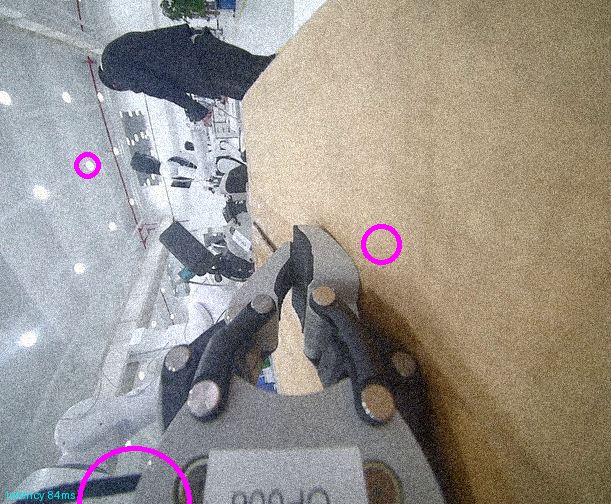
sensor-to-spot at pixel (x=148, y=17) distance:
457cm.
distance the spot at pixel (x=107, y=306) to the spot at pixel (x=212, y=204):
349cm.
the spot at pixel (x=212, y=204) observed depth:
637cm.
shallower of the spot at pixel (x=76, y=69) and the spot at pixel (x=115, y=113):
The spot at pixel (x=76, y=69).
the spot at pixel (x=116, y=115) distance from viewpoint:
551cm.
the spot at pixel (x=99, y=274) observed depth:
509cm.
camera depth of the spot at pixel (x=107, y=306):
514cm.
